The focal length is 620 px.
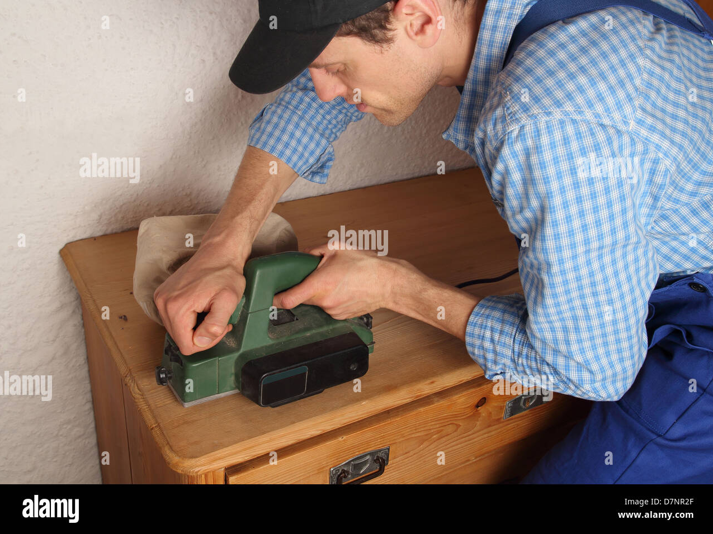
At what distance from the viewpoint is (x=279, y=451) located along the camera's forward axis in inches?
30.1

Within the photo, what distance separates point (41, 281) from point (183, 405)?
0.51m

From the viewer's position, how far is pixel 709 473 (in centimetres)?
85

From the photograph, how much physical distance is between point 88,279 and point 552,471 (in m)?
0.79

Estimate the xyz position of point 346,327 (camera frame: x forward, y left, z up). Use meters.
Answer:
(0.85, 0.01, -0.08)

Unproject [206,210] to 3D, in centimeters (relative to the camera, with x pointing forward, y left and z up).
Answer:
(124, 30, 11)

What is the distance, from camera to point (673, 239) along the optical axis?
81cm

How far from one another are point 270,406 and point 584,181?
45 cm

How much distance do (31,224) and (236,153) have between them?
0.39 m

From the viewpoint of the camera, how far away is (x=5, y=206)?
1022 mm

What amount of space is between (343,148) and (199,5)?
1.38 ft

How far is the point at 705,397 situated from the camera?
83 centimetres

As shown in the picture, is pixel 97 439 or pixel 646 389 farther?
pixel 97 439

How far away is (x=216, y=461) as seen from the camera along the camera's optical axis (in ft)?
2.28

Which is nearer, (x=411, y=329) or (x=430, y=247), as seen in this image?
(x=411, y=329)

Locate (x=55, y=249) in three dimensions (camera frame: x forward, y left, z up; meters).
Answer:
(1.10, 0.53, 0.03)

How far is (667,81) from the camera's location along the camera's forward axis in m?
0.69

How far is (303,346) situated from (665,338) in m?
0.53

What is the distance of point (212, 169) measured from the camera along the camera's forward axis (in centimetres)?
121

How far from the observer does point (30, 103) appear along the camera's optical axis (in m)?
0.98

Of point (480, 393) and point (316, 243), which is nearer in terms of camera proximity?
point (480, 393)

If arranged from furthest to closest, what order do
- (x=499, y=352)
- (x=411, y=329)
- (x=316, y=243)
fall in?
(x=316, y=243) > (x=411, y=329) > (x=499, y=352)

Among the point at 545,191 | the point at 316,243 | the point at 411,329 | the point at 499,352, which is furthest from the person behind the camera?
the point at 316,243
